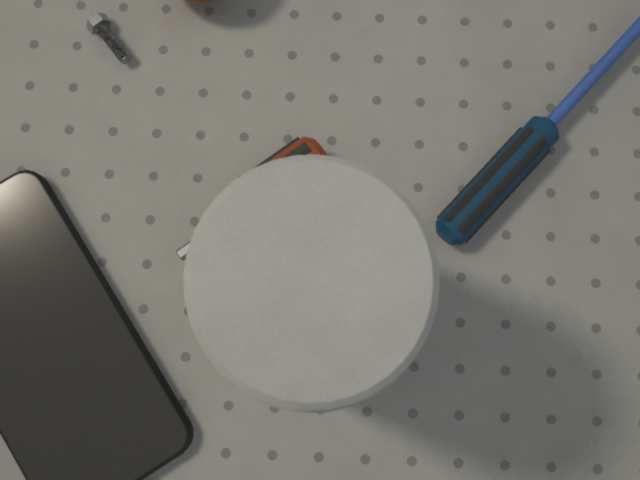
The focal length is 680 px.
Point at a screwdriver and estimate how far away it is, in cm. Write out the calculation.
Location: (518, 157)
Opposite edges: (531, 119), (555, 141)
Size in pixels = √((555 − 531)² + (141 − 119)²) = 33 px
Real size ≈ 1.5 cm
Depth = focal length × real size ÷ size in pixels = 680 × 1.5 ÷ 33 = 30.9 cm
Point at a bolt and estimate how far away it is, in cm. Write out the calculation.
Location: (107, 35)
Opposite edges: (92, 15), (127, 62)
Size in pixels = √((127 − 92)² + (62 − 15)²) = 59 px
Real size ≈ 2.7 cm
Depth = focal length × real size ÷ size in pixels = 680 × 2.7 ÷ 59 = 31.1 cm
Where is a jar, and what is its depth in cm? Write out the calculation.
Location: (311, 283)
Opposite edges: (240, 176), (382, 389)
Size in pixels = √((382 − 240)² + (389 − 176)²) = 256 px
Real size ≈ 6.4 cm
Depth = focal length × real size ÷ size in pixels = 680 × 6.4 ÷ 256 = 17.0 cm
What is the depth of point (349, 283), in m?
0.17
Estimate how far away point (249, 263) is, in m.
0.17
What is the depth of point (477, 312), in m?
0.30
